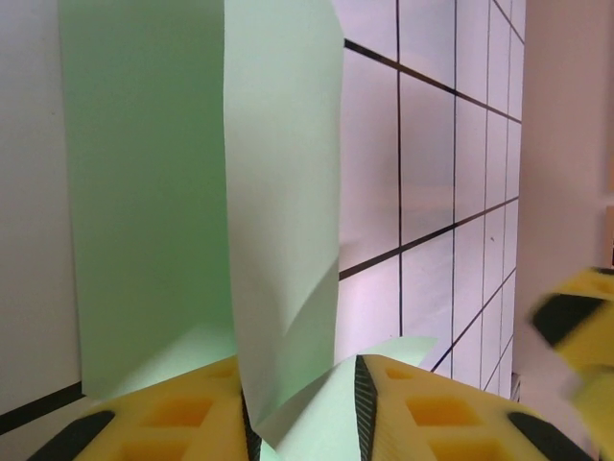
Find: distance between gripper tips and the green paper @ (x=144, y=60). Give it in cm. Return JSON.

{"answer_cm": 8.7}

